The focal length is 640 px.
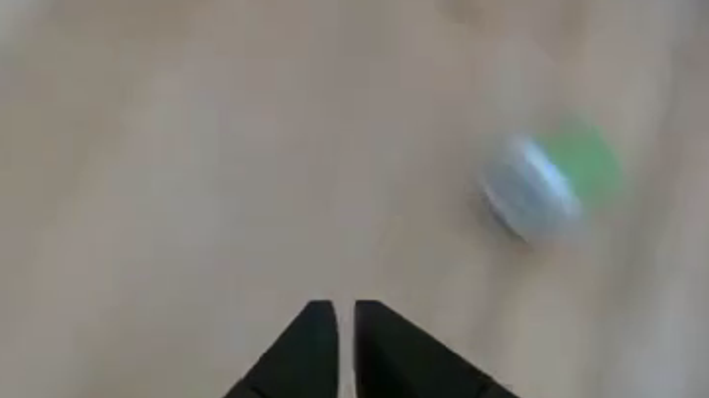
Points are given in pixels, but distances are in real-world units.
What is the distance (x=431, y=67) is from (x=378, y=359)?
179 mm

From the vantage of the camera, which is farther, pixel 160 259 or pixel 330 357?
pixel 160 259

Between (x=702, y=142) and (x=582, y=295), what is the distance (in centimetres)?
10.6

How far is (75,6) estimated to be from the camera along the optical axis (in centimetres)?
19.6

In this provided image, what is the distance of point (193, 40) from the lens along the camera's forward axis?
0.690ft

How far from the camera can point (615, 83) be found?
0.951 feet

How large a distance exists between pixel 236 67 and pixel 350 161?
5.1 cm

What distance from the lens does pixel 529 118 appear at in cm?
26.4

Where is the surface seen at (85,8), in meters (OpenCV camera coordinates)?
(-0.087, -0.062, 0.197)

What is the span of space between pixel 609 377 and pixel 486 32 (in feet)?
0.466

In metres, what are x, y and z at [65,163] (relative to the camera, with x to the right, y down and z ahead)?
(-0.087, -0.011, 0.182)

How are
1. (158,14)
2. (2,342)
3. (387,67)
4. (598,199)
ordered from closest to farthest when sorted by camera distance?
(2,342) → (158,14) → (387,67) → (598,199)

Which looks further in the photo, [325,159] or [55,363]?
[325,159]

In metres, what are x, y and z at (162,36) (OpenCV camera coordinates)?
(-0.064, -0.054, 0.206)

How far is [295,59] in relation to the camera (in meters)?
0.225

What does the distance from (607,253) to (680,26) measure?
12.9 centimetres

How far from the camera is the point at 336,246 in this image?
0.699 ft

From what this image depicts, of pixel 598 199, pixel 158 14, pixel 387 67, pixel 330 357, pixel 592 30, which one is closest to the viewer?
pixel 330 357

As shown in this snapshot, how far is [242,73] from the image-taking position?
0.705 ft

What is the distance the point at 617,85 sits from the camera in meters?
0.290

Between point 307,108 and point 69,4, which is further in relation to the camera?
point 307,108

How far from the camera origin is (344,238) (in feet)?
0.705

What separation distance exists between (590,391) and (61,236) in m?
0.192
